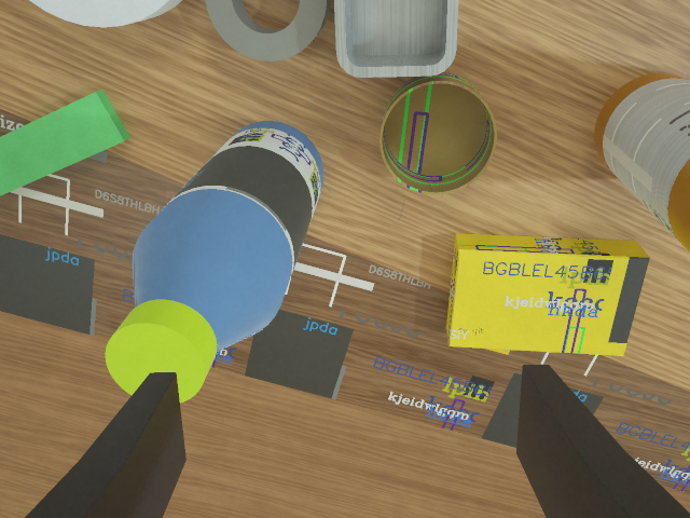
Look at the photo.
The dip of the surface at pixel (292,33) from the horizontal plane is 0°.
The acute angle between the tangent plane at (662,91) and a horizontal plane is 90°.
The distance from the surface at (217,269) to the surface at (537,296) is 19.9 centimeters.
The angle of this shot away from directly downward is 27°.
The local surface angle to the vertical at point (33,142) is 90°.
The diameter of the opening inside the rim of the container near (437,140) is 5.4 centimeters.
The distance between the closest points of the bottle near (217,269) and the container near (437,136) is 3.5 centimeters.
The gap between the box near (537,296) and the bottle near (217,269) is 8.0 centimeters.
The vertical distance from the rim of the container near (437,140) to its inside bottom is 2.4 centimeters.
